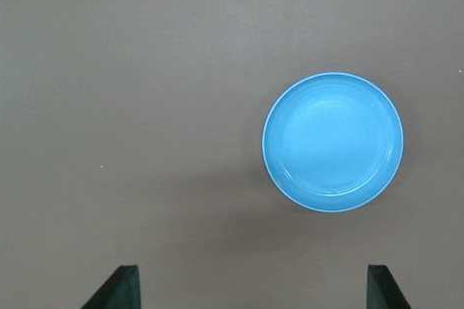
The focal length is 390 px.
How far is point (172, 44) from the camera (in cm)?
54.0
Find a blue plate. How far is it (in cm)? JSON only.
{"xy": [332, 134], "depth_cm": 55.3}
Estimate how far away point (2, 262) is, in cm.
57.6
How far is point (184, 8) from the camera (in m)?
0.534
